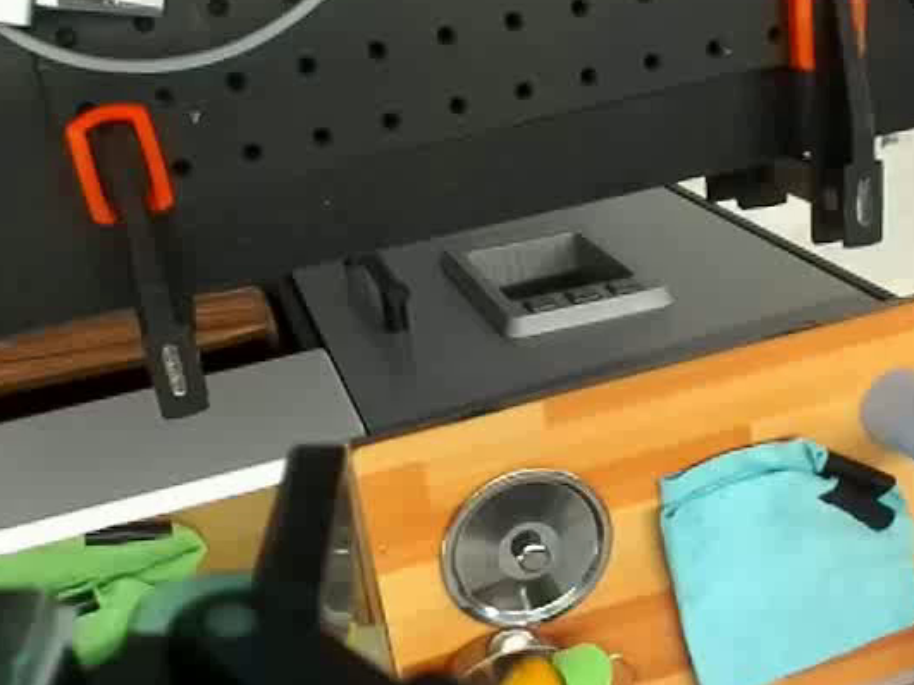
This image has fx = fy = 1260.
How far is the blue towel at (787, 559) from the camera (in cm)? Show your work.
Physical size ≈ 15.3 cm
Opposite edges: (674, 593), (912, 522)
Size in pixels = sqrt((912 - 674)^2 + (593 - 522)^2) = 248 px
Distance from the camera = focal length * physical size / size in pixels = 1260 * 15.3 / 248 = 77.7 cm
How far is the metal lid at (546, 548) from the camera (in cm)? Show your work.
Physical size ≈ 9.5 cm
Opposite edges: (443, 548), (608, 548)
Size in pixels = 608 - 443 = 165 px
Distance from the camera = focal length * physical size / size in pixels = 1260 * 9.5 / 165 = 72.5 cm
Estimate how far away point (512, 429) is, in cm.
68.1
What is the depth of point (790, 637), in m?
0.77
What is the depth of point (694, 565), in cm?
73.7
